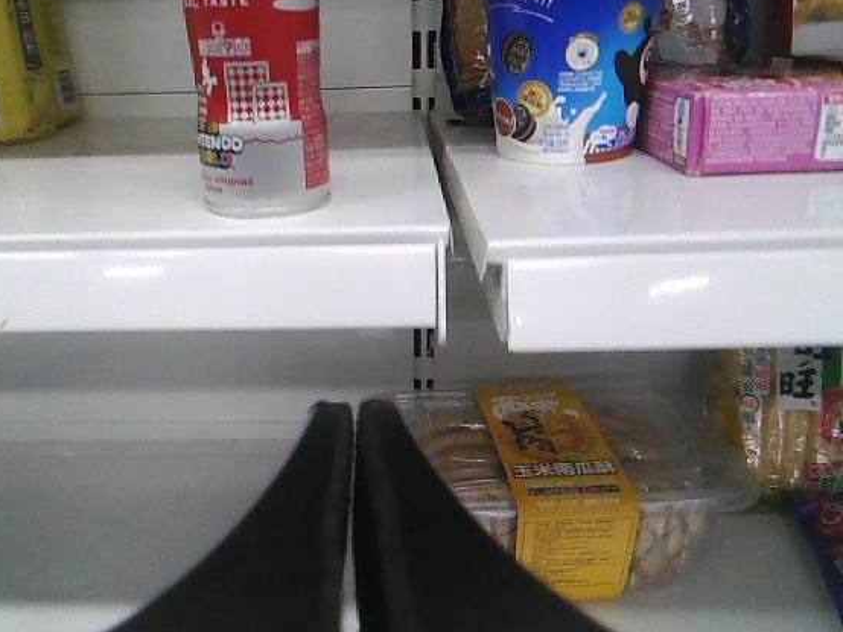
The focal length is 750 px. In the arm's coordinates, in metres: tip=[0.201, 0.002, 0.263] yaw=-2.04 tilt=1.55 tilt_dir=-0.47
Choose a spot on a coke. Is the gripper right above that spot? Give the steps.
Coke: at (257, 78)
Going straight down, the gripper lands: below the picture
Gap right in the picture ≈ -0.032 m
Gap up in the picture ≈ 0.182 m
Picture right, in the arm's axes = (cos(yaw), sin(yaw)) = (cos(-2.04), sin(-2.04)) = (-0.452, -0.892)
Picture up, in the arm's axes = (-sin(yaw), cos(yaw)) = (0.892, -0.452)
Move = gap right * picture right + gap up * picture up = -0.032 * (-0.452, -0.892) + 0.182 * (0.892, -0.452) = (0.177, -0.054) m
Goal = tip + move = (0.201, 0.002) + (0.177, -0.054) = (0.378, -0.052) m
Length of the move = sqrt(0.177^2 + (-0.054)^2) = 0.185 m
Lined up (within 0.02 m)? 0.185 >= 0.02, so no
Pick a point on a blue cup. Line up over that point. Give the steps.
Blue cup: at (568, 41)
Going straight down, the gripper lands: below the picture
Gap right in the picture ≈ 0.099 m
Gap up in the picture ≈ 0.249 m
Picture right, in the arm's axes = (cos(yaw), sin(yaw)) = (cos(-2.04), sin(-2.04)) = (-0.452, -0.892)
Picture up, in the arm's axes = (-sin(yaw), cos(yaw)) = (0.892, -0.452)
Move = gap right * picture right + gap up * picture up = 0.099 * (-0.452, -0.892) + 0.249 * (0.892, -0.452) = (0.177, -0.201) m
Goal = tip + move = (0.201, 0.002) + (0.177, -0.201) = (0.378, -0.199) m
Length of the move = sqrt(0.177^2 + (-0.201)^2) = 0.268 m
Lined up already (within 0.02 m)? 0.268 >= 0.02, so no
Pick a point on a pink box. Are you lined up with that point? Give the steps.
Pink box: at (737, 118)
Going straight down, the gripper lands: below the picture
Gap right in the picture ≈ 0.158 m
Gap up in the picture ≈ 0.209 m
Picture right, in the arm's axes = (cos(yaw), sin(yaw)) = (cos(-2.04), sin(-2.04)) = (-0.452, -0.892)
Picture up, in the arm's axes = (-sin(yaw), cos(yaw)) = (0.892, -0.452)
Move = gap right * picture right + gap up * picture up = 0.158 * (-0.452, -0.892) + 0.209 * (0.892, -0.452) = (0.115, -0.235) m
Goal = tip + move = (0.201, 0.002) + (0.115, -0.235) = (0.316, -0.233) m
Length of the move = sqrt(0.115^2 + (-0.235)^2) = 0.262 m
Lined up (within 0.02 m)? 0.262 >= 0.02, so no
